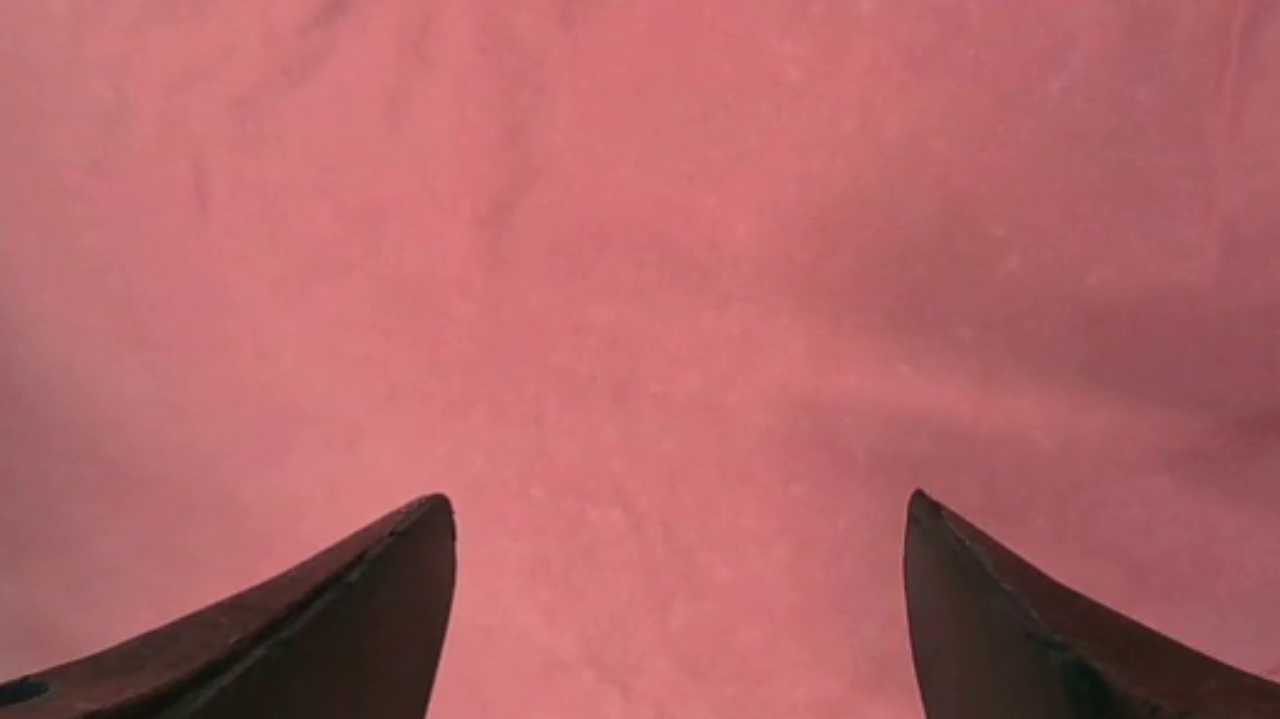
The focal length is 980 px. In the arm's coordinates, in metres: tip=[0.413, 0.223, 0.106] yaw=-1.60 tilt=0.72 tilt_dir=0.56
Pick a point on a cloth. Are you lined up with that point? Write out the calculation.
Cloth: at (670, 186)
Where the gripper would land, going straight down: (858, 375)
Gap right in the picture: about -0.047 m
Gap up in the picture: about 0.042 m
Picture right, in the arm's axes = (cos(yaw), sin(yaw)) = (cos(-1.60), sin(-1.60)) = (-0.029, -1.000)
Picture up, in the arm's axes = (-sin(yaw), cos(yaw)) = (1.000, -0.029)
Move = gap right * picture right + gap up * picture up = -0.047 * (-0.029, -1.000) + 0.042 * (1.000, -0.029) = (0.043, 0.046) m
Goal = tip + move = (0.413, 0.223) + (0.043, 0.046) = (0.456, 0.269) m
Length of the move = sqrt(0.043^2 + 0.046^2) = 0.063 m
Lined up (within 0.02 m)? 0.063 >= 0.02, so no
